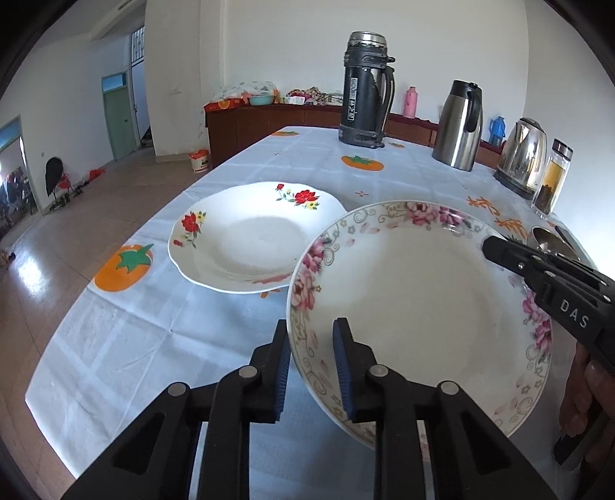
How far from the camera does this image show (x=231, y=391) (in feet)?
0.21

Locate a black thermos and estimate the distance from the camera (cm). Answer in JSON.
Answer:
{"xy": [367, 89], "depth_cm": 45.4}

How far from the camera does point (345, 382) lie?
7.7 cm

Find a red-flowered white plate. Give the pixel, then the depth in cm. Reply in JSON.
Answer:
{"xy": [254, 235], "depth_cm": 24.4}

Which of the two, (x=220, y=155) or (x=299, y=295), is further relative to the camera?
(x=220, y=155)

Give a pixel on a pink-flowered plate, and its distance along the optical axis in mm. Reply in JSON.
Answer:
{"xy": [415, 292], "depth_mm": 151}

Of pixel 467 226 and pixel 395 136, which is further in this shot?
pixel 395 136

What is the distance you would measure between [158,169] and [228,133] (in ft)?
5.00

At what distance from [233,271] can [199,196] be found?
191 mm

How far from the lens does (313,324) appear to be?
129 mm

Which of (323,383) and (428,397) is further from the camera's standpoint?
(323,383)

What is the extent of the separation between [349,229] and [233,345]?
0.12 metres

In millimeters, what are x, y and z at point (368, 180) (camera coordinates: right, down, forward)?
(99, -142, 375)

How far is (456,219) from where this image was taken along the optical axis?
160mm

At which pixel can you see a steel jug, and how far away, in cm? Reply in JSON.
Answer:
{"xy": [457, 125], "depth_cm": 45.3}

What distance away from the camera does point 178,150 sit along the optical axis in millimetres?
2935

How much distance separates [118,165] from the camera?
3.40 m

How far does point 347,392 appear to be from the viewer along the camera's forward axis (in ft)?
0.23

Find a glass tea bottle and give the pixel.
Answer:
(554, 177)

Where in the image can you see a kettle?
(525, 154)

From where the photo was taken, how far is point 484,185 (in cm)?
45.5

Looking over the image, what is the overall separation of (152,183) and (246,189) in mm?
3104

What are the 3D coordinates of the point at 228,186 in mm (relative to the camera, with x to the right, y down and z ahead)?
(-129, -125, 346)
